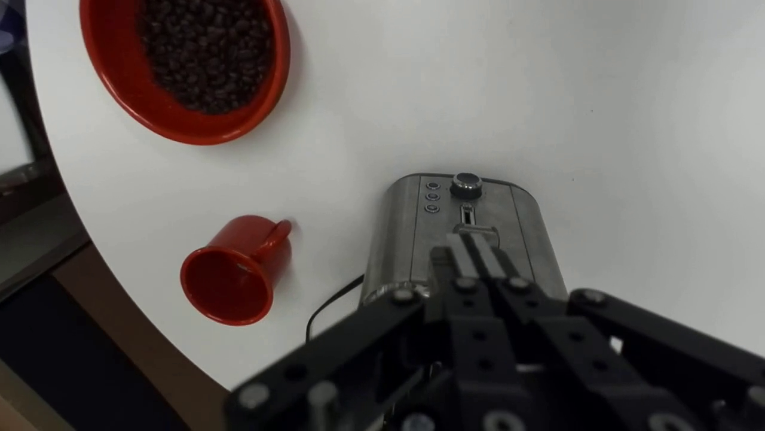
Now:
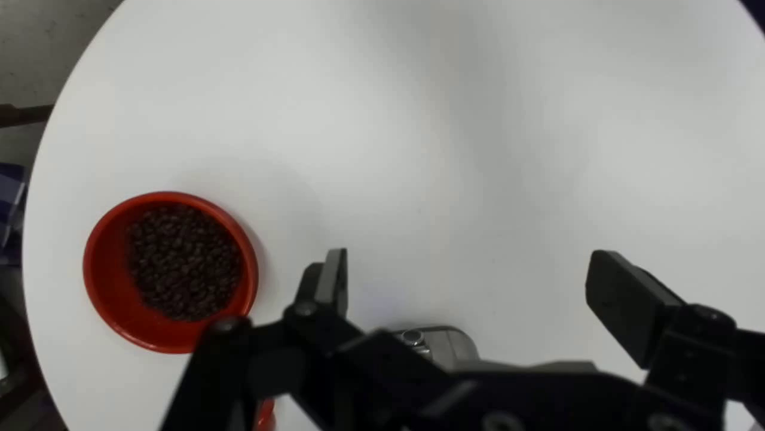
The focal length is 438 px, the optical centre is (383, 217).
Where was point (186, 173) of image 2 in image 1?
out of view
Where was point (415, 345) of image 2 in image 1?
[469, 189]
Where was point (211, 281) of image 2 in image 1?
[233, 66]
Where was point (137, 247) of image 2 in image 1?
[148, 2]
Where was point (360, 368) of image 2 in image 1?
on the gripper
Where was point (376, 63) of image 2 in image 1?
out of view
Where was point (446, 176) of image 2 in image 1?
out of view
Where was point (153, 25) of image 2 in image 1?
out of view
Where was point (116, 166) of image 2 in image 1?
out of view
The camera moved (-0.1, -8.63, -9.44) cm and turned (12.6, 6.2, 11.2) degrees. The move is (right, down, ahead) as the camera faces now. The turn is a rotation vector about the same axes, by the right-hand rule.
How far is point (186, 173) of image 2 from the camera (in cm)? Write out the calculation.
In image 1: out of view, so can't triangulate
Estimated depth ≈ 46.6 cm
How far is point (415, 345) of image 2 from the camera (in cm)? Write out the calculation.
In image 1: (469, 189)
Lens distortion: small
With the camera's turn undone = (469, 189) rotated by (-12.6, -6.2, -11.2) degrees = (424, 274)
Disparity in y = 274 - 345 = -71 px
Pixels from centre = 274 - 217 = 57 px
Depth = (focal length × move down - pixels from centre × move ahead) / disparity = (438 × (-8.63) - 57 × (-9.44)) / (-71) = (-3779.94 - (-538.08)) / (-71) = -3241.86 / (-71) = 45.7 cm
